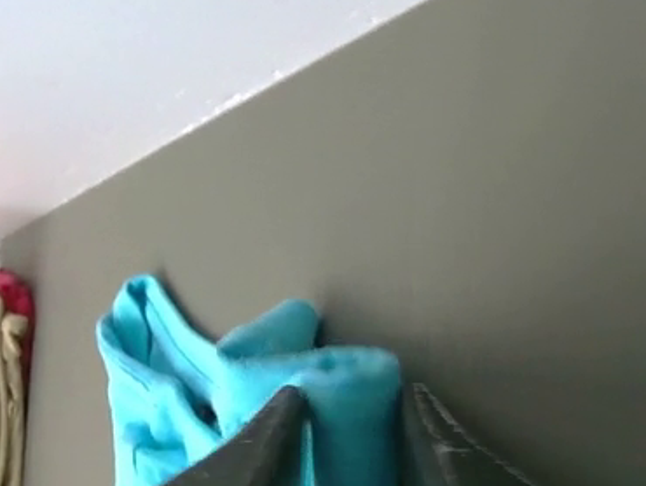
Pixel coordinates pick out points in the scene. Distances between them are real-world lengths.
Prompt: If I drew a straight line from point (245, 210) to point (451, 163), how long would it be? Answer in a sentence.
Response: Measured point to point, point (245, 210) and point (451, 163) are 100 mm apart.

Prompt: Is point (166, 238) nearer the camera than point (360, 203) is? Return a boolean.
Response: False

Prompt: From this vantage point, how far off is point (451, 163)? Tell me briefly.
Response: In camera coordinates, point (451, 163) has a depth of 143 mm.

Prompt: Give me the range from the camera to point (381, 395). Answer in a sentence.
Response: From where the picture was taken, point (381, 395) is about 136 mm away.

